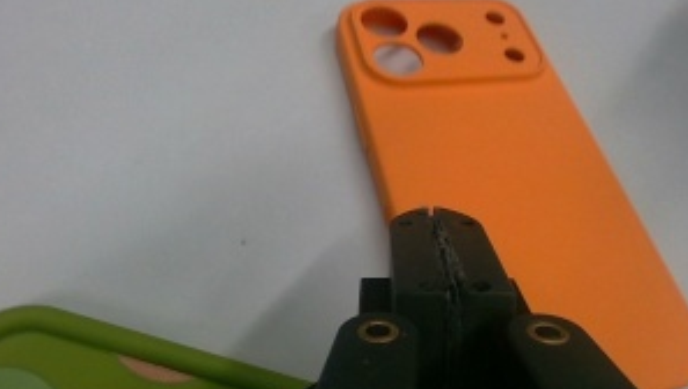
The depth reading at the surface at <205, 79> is 17.4 cm.
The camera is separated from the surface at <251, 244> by 14.1 cm.
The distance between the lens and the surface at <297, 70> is 18.0 cm.
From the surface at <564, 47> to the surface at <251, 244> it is 14.8 cm.
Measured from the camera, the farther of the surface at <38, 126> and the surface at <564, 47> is the surface at <564, 47>.
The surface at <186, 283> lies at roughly 13.3 cm from the camera.
